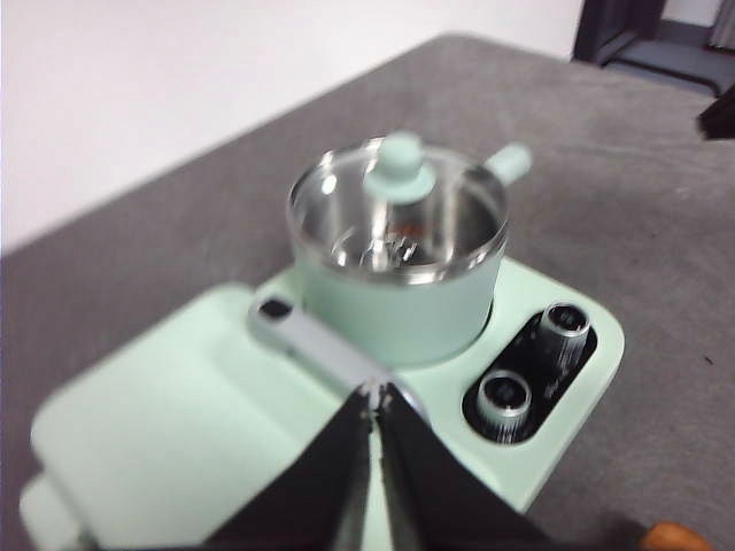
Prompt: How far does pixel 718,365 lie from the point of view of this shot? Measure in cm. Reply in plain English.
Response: The z-distance from the camera to pixel 718,365 is 43.8 centimetres.

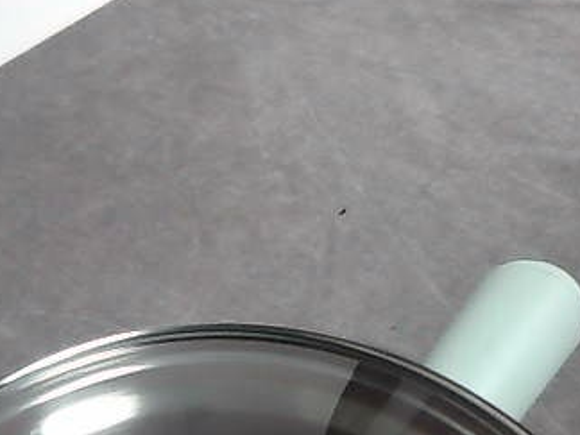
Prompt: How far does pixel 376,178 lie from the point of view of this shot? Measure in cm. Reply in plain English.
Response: The z-distance from the camera to pixel 376,178 is 48.4 centimetres.

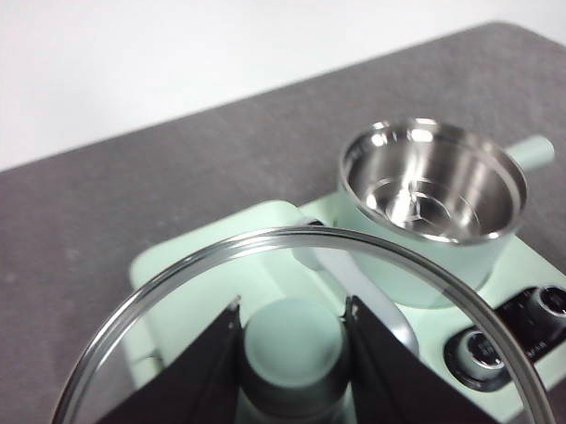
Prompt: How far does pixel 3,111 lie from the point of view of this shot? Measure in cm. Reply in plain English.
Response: The z-distance from the camera to pixel 3,111 is 54.6 centimetres.

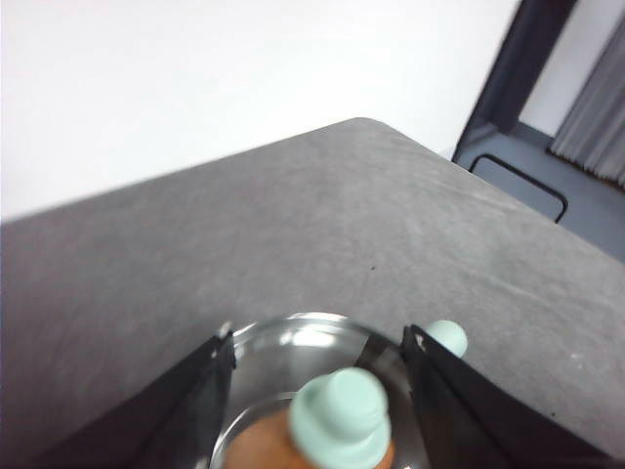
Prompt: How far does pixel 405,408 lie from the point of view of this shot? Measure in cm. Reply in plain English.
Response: The z-distance from the camera to pixel 405,408 is 28.1 centimetres.

